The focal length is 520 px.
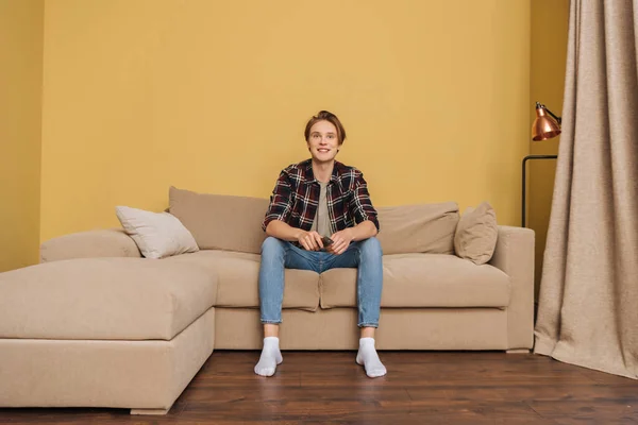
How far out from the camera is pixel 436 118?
3451mm

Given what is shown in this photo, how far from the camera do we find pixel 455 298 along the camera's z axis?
7.72ft

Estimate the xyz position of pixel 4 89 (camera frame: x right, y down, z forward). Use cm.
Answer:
(-181, -71, 297)

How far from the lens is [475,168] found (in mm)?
3455

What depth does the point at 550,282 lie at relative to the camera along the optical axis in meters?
2.47

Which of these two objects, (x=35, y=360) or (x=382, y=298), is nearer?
(x=35, y=360)

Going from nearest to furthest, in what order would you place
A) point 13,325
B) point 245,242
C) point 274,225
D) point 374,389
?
point 13,325
point 374,389
point 274,225
point 245,242

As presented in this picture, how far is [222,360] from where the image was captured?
7.29 ft

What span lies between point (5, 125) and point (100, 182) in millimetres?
632

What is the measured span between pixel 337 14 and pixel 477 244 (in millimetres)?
1843

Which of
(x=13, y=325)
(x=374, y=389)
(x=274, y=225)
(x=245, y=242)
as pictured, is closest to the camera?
(x=13, y=325)

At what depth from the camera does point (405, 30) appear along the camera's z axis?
344 cm

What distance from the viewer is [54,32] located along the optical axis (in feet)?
11.1

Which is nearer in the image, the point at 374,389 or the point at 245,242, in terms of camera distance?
the point at 374,389

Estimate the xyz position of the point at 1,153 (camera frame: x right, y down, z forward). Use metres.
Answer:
(-1.81, -0.34, 2.95)

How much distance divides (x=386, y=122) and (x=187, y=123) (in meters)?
1.32

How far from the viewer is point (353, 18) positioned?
11.2 ft

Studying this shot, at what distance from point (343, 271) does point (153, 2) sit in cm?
229

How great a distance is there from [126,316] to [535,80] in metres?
3.00

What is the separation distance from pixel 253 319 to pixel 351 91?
1752 mm

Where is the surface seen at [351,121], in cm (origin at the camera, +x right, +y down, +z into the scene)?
(22, -61, 344)

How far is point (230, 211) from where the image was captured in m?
3.03

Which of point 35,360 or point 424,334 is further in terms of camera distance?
point 424,334
